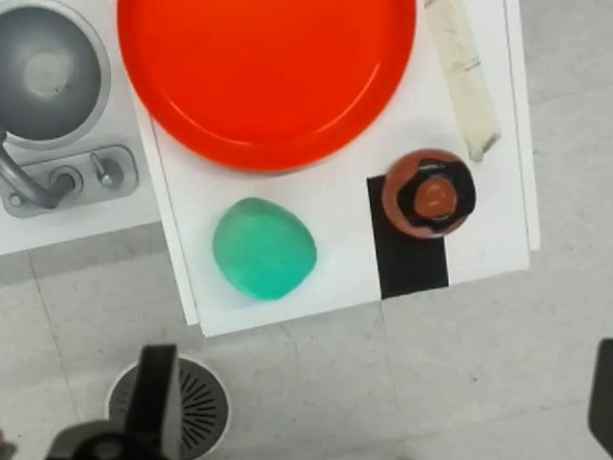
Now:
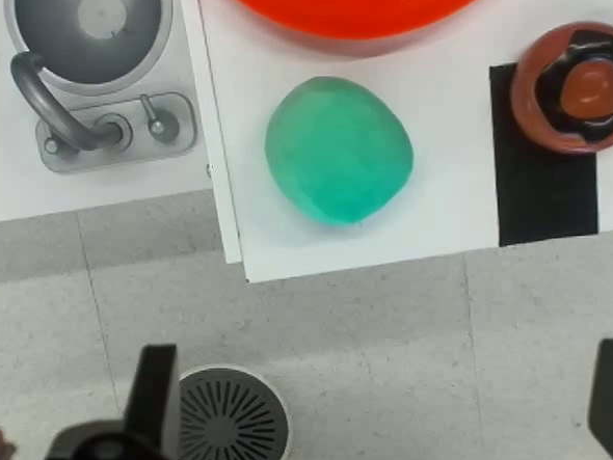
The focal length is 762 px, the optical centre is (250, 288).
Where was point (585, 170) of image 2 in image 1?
[437, 247]
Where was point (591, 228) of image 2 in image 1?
[443, 283]
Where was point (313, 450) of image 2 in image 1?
[251, 421]
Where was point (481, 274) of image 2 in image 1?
hidden
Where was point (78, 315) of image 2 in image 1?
[29, 320]
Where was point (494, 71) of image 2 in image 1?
[369, 181]
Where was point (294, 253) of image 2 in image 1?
[237, 314]
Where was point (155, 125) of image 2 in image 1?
[104, 178]
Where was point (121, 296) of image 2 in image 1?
[68, 300]
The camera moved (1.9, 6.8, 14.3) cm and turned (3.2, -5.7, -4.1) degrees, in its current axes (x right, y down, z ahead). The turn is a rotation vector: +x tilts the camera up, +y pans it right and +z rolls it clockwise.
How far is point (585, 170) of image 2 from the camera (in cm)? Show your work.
Match in image 1: (437, 247)
Lens distortion: small
With the camera's turn undone = (437, 247) rotated by (-3.2, 5.7, 4.1) degrees = (520, 306)
Shift in y = 306 - 170 = 136 px
Pixels from centre = 306 - 288 = 18 px
Depth = (focal length * move down - pixels from centre * move ahead) / shift = (762 * 6.8 - 18 * 14.3) / 136 = (5181.6 - 257.4) / 136 = 4924.2 / 136 = 36.2 cm
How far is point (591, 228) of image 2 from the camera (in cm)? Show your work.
Match in image 1: (443, 283)
Lens distortion: small
With the camera's turn undone = (443, 283) rotated by (-3.2, 5.7, 4.1) degrees = (525, 343)
Shift in y = 343 - 228 = 115 px
Pixels from centre = 343 - 288 = 55 px
Depth = (focal length * move down - pixels from centre * move ahead) / shift = (762 * 6.8 - 55 * 14.3) / 115 = (5181.6 - 786.5) / 115 = 4395.1 / 115 = 38.2 cm
